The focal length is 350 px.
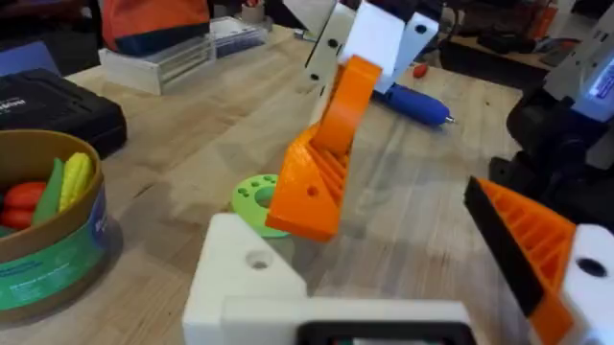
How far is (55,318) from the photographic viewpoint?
0.275m

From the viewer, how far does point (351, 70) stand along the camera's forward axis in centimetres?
19.2

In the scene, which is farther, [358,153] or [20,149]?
[358,153]

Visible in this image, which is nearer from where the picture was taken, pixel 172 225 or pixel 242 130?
pixel 172 225

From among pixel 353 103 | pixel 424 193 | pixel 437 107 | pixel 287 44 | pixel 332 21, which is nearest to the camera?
pixel 353 103

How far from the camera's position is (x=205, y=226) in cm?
37.1

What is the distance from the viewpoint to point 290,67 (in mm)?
764

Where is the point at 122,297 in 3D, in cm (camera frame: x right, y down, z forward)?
(-15.4, 10.3, 29.6)

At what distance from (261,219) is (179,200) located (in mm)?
103

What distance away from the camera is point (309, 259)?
35.5 centimetres

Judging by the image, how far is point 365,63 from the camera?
0.196 metres

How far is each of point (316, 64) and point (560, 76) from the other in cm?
29.3

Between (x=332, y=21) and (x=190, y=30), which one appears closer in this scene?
(x=332, y=21)

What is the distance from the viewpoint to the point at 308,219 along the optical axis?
0.180m

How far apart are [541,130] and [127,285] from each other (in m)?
0.452

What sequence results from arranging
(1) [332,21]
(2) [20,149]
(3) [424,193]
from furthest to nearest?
(3) [424,193], (2) [20,149], (1) [332,21]

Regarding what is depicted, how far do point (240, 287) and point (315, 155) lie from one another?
0.314 ft

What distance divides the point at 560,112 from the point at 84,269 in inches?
18.79

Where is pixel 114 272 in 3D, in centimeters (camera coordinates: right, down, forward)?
(-17.0, 8.7, 31.4)

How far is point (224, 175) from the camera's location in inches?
17.41

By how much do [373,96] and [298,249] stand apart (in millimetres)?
421

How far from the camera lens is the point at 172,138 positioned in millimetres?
492

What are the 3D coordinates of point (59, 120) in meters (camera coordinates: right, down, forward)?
(-0.269, -0.061, 0.384)
